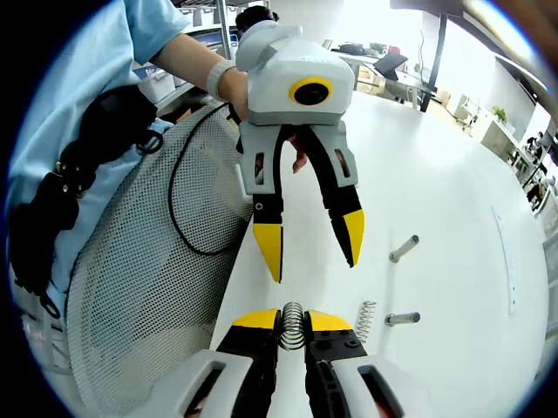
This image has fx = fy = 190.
Given the surface at (400, 202) and the surface at (151, 104), the farther one from the lens is the surface at (400, 202).
The surface at (179, 106) and the surface at (384, 310) differ in depth, and the closer of them is the surface at (384, 310).
The surface at (248, 219) sits 289 mm from the camera.
The surface at (268, 239) is at a depth of 137 mm.
The image puts the surface at (312, 261) at a depth of 227 mm.
